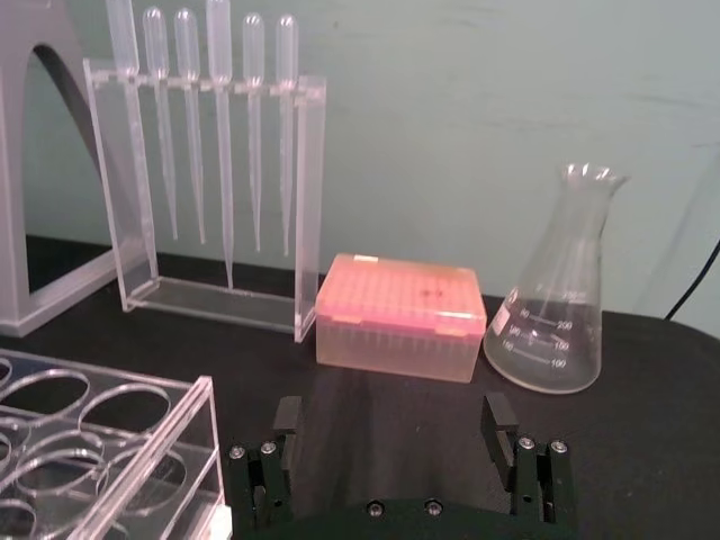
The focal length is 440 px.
How far is the spot at pixel (478, 500) from me, looking through this camera? I'd estimate 24.4 centimeters.
How far is the spot at pixel (659, 478) from me, looking through this camera? I'd estimate 26.5 centimeters.
How far is the spot at pixel (324, 37) from me, looking through this camera? I'd estimate 63.2 centimeters.
How far is the spot at pixel (98, 379) from me, looking through this camera? I'd estimate 17.7 centimeters.
How far is the spot at pixel (635, 385) from me, looking through this camera? I'd estimate 34.5 centimeters.
How far is the spot at pixel (135, 416) from me, looking through this camera? I'd estimate 27.0 centimeters.
